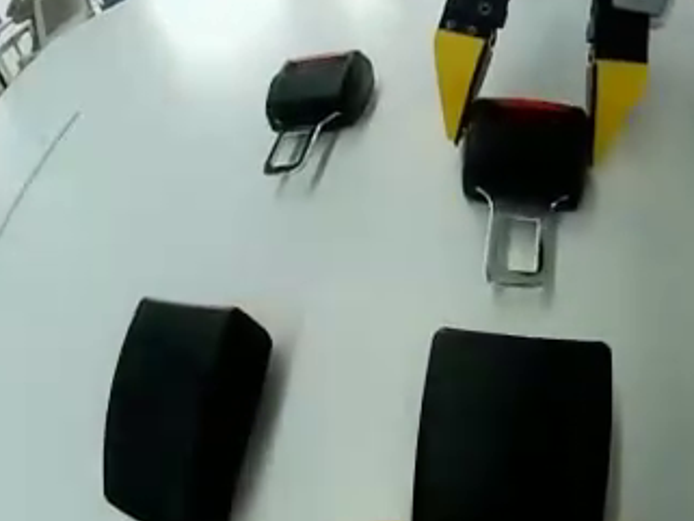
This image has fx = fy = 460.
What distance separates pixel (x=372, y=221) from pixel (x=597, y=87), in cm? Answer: Roughly 10.7cm in a straight line.
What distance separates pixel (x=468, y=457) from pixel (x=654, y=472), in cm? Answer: Roughly 6.5cm in a straight line.
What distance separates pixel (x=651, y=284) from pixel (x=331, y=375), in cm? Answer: Roughly 12.0cm in a straight line.
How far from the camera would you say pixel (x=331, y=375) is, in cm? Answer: Approximately 15.3cm.
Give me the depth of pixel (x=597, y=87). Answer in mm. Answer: 155mm or so.
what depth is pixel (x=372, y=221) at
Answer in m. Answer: Approximately 0.187m.
